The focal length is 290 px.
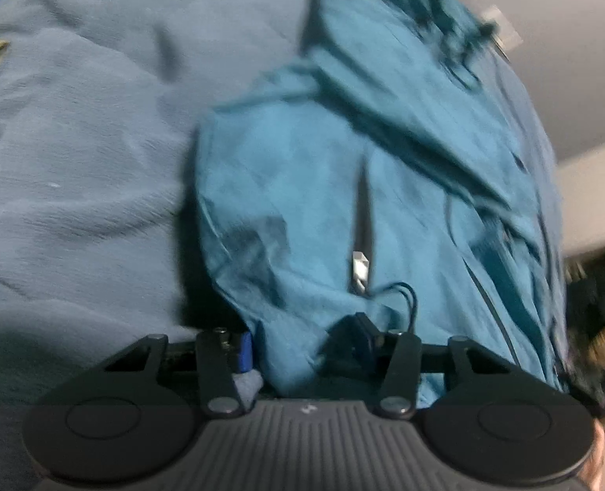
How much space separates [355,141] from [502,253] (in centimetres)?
29.1

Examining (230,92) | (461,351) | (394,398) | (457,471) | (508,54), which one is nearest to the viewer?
(457,471)

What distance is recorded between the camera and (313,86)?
0.840 feet

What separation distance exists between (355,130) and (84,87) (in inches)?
10.04

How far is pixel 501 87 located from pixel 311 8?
817 mm

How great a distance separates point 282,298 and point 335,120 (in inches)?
8.00

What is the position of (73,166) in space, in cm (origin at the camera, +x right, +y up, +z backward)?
(-13.1, 4.6, -12.4)

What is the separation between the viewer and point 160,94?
17.2cm

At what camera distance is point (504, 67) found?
0.772m

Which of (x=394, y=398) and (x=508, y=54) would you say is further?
(x=508, y=54)

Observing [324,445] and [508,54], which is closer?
[324,445]

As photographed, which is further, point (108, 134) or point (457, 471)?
point (108, 134)

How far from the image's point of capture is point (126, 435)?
0.138 feet

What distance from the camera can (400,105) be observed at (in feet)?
0.955

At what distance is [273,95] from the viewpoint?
0.735 feet

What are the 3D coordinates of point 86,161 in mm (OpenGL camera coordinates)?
(-126, 50, -130)

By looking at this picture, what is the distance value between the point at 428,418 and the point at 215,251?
0.130 meters

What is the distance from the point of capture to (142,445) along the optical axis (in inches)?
1.60

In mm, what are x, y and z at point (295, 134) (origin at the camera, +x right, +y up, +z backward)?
(-6, 95, -235)

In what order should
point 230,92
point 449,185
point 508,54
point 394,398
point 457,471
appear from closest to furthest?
point 457,471, point 394,398, point 230,92, point 449,185, point 508,54

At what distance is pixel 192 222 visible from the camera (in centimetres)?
17.3

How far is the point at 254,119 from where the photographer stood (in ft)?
0.682

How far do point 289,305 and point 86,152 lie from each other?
0.148 metres
